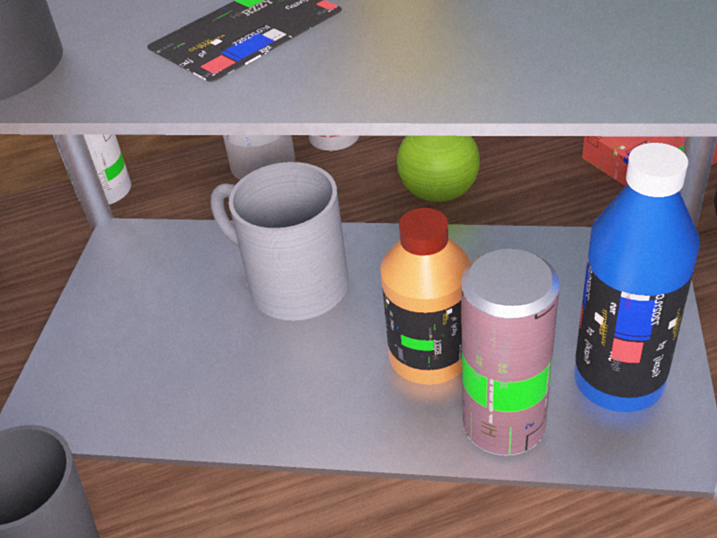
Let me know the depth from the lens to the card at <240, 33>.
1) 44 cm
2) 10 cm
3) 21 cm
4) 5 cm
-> 1
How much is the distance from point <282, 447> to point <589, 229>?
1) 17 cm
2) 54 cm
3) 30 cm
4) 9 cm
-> 3
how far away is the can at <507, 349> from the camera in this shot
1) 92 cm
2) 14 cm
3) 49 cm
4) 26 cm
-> 3
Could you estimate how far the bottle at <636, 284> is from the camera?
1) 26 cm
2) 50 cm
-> 2
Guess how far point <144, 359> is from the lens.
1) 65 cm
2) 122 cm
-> 1
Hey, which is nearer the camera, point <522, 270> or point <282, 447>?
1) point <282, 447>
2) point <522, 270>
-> 2
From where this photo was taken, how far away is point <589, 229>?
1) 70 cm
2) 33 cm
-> 1
